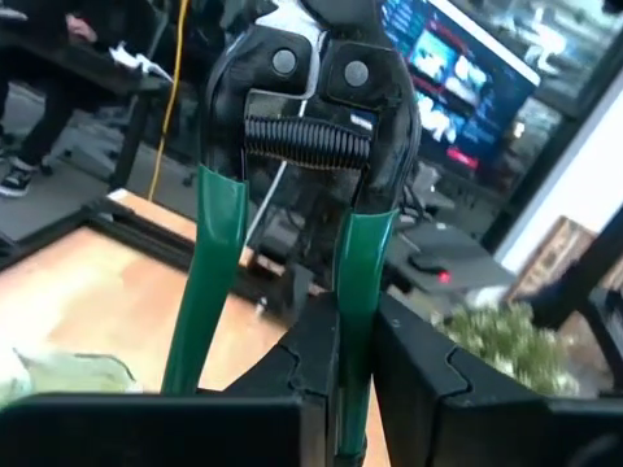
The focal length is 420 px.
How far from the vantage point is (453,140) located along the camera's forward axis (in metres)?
1.312

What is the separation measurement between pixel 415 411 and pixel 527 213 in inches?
151.69

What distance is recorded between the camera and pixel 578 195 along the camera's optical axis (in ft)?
10.734

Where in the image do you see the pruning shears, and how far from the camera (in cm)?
[309,144], 9.6 cm

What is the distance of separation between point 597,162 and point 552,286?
10.466 feet

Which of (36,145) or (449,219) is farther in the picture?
(36,145)

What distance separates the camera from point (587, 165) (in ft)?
10.557

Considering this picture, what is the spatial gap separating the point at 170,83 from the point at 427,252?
1.809 metres

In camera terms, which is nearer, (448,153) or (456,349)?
(456,349)

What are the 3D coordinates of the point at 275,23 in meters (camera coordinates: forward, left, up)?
(0.093, 0.008, 0.046)

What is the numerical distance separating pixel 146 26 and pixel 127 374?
2.773 meters

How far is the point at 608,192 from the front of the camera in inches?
125.25

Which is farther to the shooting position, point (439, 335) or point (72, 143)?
point (72, 143)

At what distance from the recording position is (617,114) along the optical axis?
3083 millimetres

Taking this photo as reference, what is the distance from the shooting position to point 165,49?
2646 millimetres

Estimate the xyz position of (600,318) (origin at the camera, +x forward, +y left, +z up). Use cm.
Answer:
(89.3, -62.2, -18.3)

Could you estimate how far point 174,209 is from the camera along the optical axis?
9.120 ft

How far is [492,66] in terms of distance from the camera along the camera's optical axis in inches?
46.89
